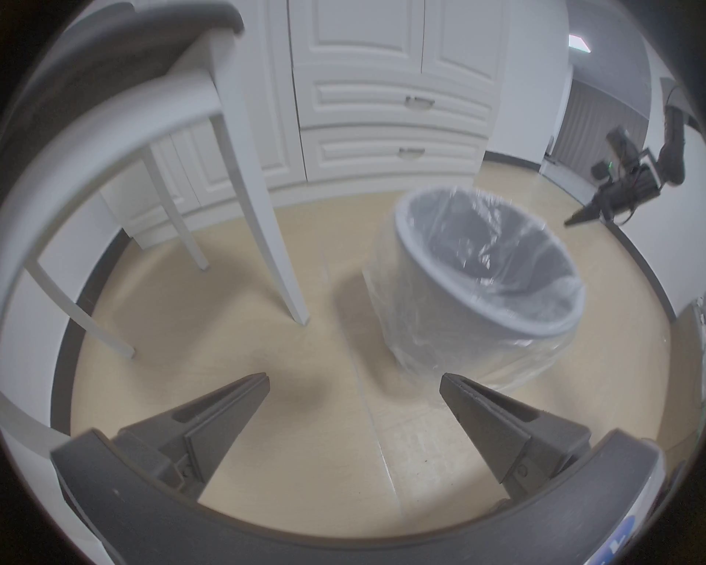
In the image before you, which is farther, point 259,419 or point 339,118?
point 339,118

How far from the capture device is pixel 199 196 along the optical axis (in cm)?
51.9

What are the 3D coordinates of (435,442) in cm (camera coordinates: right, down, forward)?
(13.2, 25.4, 23.5)

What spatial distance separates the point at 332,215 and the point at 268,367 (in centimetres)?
49.9

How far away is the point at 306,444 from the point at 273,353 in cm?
17.1

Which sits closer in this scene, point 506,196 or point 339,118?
point 339,118

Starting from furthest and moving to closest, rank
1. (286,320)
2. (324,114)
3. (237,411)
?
(324,114) > (286,320) > (237,411)

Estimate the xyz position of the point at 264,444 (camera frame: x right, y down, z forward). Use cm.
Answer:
(-14.3, 26.0, 23.4)

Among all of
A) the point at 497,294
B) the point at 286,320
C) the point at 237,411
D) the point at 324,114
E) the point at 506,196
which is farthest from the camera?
the point at 506,196

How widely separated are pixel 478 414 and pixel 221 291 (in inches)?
21.02

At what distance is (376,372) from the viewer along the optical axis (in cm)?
31.5

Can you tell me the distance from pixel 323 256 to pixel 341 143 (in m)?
0.40

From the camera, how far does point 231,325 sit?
370 mm

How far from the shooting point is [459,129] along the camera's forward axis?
55.1cm

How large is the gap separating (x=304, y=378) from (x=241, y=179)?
1.012 feet

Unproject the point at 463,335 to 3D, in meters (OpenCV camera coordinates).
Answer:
(0.089, 0.041, 0.137)

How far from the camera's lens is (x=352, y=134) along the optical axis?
1.729 ft

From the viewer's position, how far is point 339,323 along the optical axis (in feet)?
1.24

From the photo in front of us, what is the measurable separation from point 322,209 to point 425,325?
0.60 m

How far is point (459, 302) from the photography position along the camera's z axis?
12.4cm

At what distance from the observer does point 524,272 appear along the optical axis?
0.665 feet

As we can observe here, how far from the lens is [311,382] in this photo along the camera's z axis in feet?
1.00

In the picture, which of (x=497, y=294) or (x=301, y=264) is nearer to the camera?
(x=497, y=294)
